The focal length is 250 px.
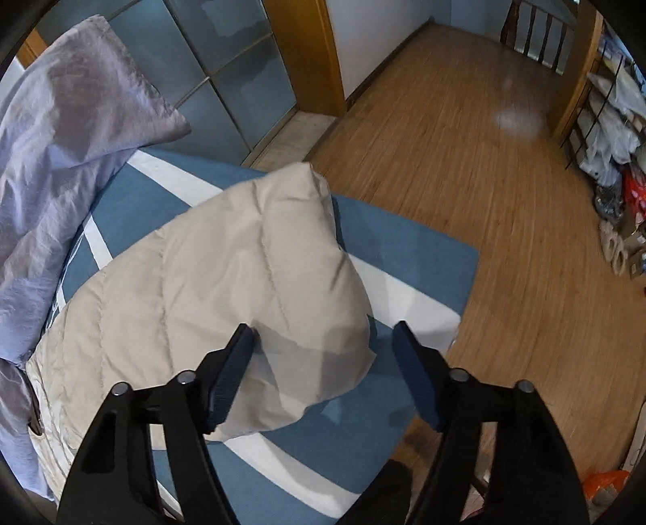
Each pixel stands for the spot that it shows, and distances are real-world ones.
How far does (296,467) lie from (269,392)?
0.193 feet

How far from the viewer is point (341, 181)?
3.529 ft

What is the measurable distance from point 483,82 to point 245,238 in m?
2.206

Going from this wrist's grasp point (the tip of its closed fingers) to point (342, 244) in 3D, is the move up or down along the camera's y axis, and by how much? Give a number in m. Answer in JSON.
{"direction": "up", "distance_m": 0.048}

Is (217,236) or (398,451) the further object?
(398,451)

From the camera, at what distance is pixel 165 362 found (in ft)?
0.423

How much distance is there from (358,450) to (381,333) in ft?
0.227

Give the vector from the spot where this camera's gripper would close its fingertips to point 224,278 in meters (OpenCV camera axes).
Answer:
(-0.056, -0.028, 0.002)

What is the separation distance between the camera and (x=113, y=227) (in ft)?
0.744

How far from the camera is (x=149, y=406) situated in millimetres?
57

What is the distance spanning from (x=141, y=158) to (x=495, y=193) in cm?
123.4

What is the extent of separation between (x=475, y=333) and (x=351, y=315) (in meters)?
0.848

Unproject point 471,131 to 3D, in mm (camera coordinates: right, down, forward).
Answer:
(828, -729, 1052)

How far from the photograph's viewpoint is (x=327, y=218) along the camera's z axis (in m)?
0.125

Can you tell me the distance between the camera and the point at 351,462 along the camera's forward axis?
0.343ft

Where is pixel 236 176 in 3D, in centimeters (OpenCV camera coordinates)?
(-7.5, -7.6, 19.9)

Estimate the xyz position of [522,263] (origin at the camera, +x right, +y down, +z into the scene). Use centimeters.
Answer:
(80.7, 0.2, 76.2)

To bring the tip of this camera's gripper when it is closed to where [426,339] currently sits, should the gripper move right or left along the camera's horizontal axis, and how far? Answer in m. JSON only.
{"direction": "right", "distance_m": 0.056}

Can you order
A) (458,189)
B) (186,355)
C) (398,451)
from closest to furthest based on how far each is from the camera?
(186,355) < (398,451) < (458,189)

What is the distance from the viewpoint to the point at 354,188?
3.433 feet

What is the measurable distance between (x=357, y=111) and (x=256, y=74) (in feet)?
2.034

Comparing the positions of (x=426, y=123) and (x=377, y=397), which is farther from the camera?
(x=426, y=123)

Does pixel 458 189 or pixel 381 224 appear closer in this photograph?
pixel 381 224

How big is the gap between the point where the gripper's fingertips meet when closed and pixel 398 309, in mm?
43

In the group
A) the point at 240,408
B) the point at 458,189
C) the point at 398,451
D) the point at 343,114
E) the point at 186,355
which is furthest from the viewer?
the point at 343,114

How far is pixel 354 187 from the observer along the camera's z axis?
1.048 metres

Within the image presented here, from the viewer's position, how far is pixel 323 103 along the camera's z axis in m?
1.219
